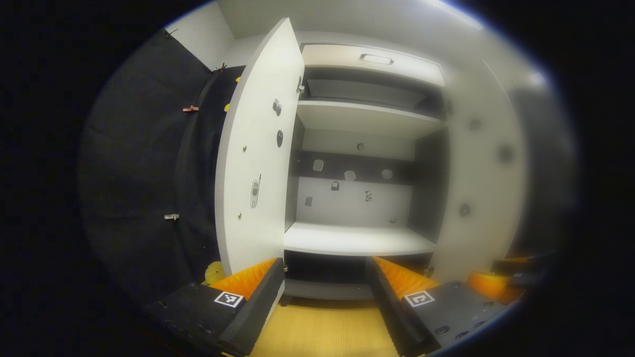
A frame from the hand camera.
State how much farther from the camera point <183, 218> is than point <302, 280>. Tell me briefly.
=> My estimate is 8.6 in.
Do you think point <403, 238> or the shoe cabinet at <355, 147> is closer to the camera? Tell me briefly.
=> That's point <403, 238>.
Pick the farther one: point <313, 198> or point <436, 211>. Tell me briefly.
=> It's point <313, 198>.
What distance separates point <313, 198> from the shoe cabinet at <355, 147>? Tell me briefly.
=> ~12.0 in
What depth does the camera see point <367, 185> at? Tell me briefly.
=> Roughly 27.0 in.
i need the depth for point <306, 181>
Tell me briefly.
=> It's 27.7 in away.
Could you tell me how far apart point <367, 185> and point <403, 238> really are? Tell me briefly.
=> It's about 11.4 in.
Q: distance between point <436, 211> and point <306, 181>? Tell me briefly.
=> Around 20.6 in.
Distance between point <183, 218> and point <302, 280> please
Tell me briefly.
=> Estimated: 31.7 in.
